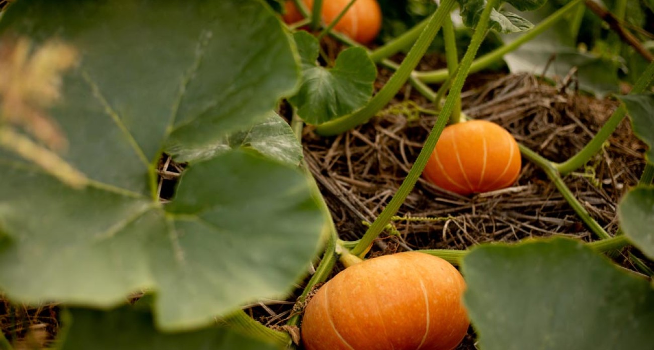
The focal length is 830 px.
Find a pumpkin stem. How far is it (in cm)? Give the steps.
Location: (452, 63)
Edge pixels: (448, 15), (457, 121)
Span in pixels = √((457 - 448)² + (121 - 15)²) = 106 px
Actual span ≈ 18.6 cm
Distance from the camera = focal length × actual span / span in pixels = 830 × 18.6 / 106 = 145.6 cm
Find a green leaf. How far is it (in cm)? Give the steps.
Location: (251, 139)
Edge pixels: (169, 152), (297, 139)
Span in pixels = √((297 - 169)² + (152 - 139)²) = 129 px
Actual span ≈ 18.7 cm
Distance from the camera = focal length × actual span / span in pixels = 830 × 18.7 / 129 = 120.3 cm
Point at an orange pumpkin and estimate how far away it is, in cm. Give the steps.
Location: (473, 158)
Edge pixels: (426, 165), (519, 152)
Span in pixels = √((519 - 426)² + (165 - 152)²) = 94 px
Actual span ≈ 16.7 cm
Distance from the camera = focal length × actual span / span in pixels = 830 × 16.7 / 94 = 147.5 cm
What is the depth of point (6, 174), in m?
0.92
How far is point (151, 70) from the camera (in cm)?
97.9
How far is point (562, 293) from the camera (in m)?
0.98
